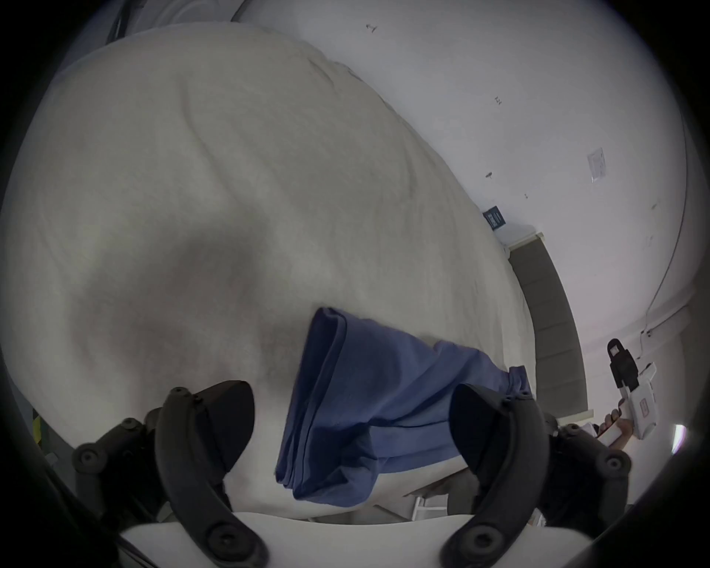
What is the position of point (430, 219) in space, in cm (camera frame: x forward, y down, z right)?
(31.9, -10.7, 12.3)

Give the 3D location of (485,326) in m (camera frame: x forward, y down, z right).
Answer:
(0.348, 0.079, 0.248)

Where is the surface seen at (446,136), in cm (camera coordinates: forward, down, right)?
(82.5, -74.9, 46.1)

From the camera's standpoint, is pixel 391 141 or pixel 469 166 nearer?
pixel 391 141

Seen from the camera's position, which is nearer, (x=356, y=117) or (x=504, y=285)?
(x=356, y=117)

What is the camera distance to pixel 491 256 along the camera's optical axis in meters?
0.630

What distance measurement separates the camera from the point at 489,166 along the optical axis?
2.933 ft

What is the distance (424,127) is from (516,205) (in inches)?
30.79

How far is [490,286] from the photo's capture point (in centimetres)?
47.8

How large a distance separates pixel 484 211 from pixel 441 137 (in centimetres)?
57.0

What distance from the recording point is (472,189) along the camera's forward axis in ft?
3.408

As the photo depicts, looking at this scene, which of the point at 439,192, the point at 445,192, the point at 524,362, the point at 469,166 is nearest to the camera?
the point at 439,192

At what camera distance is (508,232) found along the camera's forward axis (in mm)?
1218

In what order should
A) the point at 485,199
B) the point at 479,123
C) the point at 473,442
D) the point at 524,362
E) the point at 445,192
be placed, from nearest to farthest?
the point at 473,442 → the point at 445,192 → the point at 524,362 → the point at 479,123 → the point at 485,199

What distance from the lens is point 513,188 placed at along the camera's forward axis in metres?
0.951

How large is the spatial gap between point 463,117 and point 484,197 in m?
0.516

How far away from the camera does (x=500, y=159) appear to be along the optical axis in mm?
843

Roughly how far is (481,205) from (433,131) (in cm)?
56.9

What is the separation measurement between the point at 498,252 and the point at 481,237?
0.339m

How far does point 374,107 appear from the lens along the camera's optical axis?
0.419 m

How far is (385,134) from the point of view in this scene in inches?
14.24

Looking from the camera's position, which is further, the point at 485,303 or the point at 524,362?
the point at 524,362

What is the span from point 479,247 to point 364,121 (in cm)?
44.9
